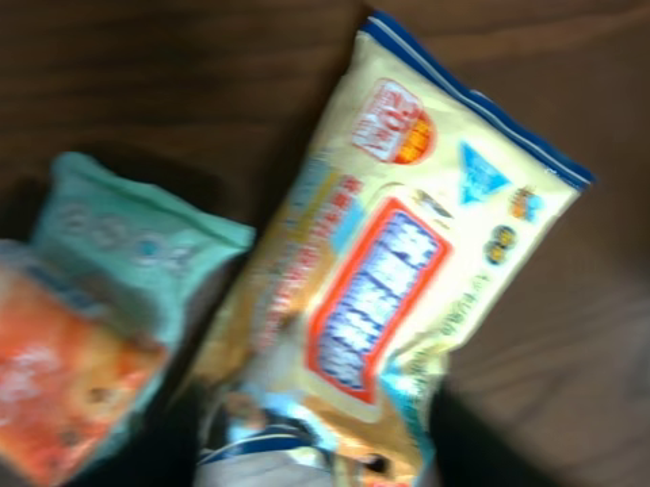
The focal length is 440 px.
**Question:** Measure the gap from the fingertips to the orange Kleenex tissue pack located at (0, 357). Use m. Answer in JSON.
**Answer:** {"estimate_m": 0.110}

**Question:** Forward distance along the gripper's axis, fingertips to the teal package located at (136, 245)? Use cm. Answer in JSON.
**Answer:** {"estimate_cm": 7.7}

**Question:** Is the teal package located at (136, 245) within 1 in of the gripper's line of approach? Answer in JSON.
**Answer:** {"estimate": false}

